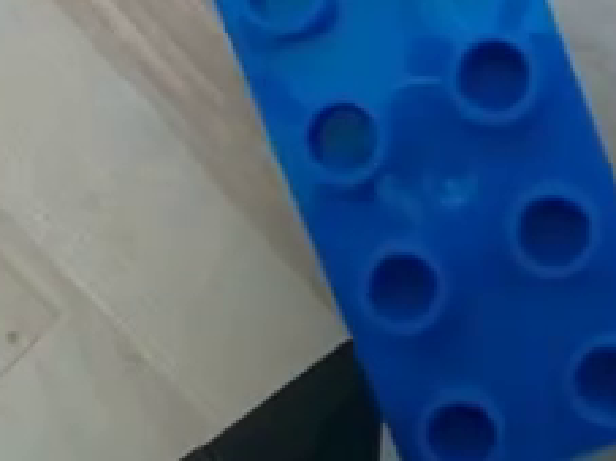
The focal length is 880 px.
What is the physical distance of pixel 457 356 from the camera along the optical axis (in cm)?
8.3

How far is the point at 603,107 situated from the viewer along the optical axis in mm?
99

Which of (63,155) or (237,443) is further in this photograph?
(63,155)

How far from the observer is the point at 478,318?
0.272 ft

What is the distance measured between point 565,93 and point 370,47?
0.02m

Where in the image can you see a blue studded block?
(457, 177)

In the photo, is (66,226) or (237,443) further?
(66,226)

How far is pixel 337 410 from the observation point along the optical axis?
8.3cm

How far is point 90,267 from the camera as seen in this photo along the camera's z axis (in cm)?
11.3

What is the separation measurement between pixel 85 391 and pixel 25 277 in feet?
0.05

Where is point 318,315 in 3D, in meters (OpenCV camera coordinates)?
(0.002, 0.010, 0.107)

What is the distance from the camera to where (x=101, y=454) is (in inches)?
4.51

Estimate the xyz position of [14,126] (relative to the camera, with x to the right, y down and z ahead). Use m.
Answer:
(-0.035, -0.013, 0.114)

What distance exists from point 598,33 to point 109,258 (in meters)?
0.07

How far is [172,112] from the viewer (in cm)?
11.0

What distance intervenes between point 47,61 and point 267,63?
39mm

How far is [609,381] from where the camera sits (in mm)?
81
